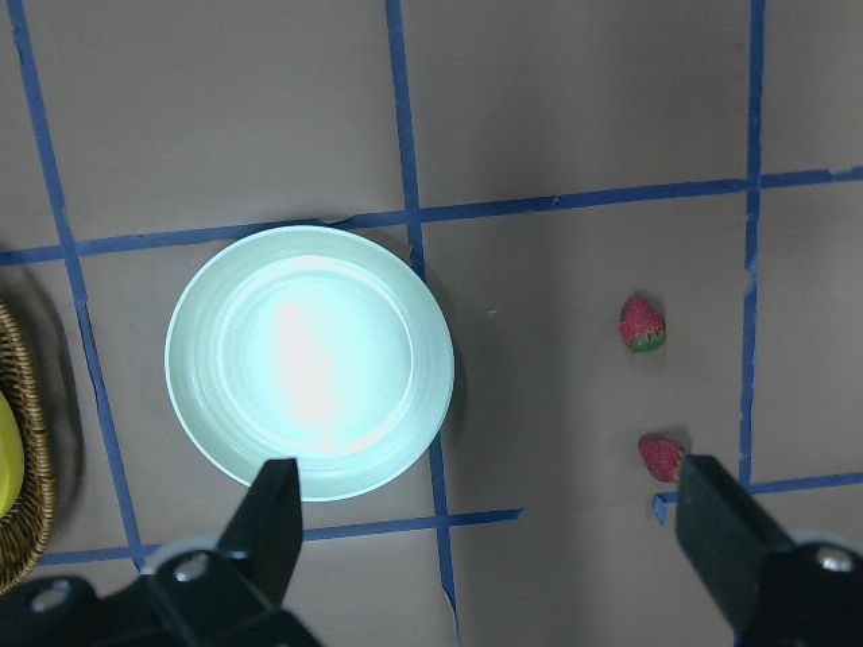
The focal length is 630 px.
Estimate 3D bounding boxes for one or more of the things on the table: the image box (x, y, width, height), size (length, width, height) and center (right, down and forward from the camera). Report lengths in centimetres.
- red strawberry: [619, 297, 48, 56], [3.1, 3.0, 2.7], [14.7, 0.2, 44.6] cm

